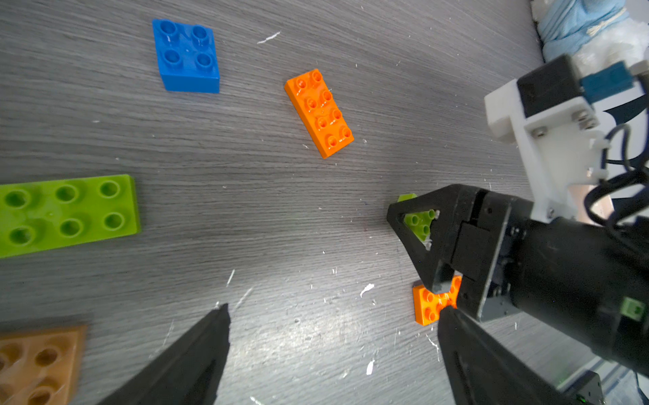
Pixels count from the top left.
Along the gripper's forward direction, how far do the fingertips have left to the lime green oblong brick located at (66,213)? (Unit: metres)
0.034 metres more.
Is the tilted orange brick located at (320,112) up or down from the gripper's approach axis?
To aim directly at the tilted orange brick located at (320,112), the end effector must shift, in its own frame, up.
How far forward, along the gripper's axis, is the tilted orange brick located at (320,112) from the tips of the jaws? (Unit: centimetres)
13.2 centimetres from the fingertips.
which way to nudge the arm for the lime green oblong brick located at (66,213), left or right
I'd say left.
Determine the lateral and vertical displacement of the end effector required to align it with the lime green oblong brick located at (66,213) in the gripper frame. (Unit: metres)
Move the gripper 0.130 metres left and 0.030 metres up.
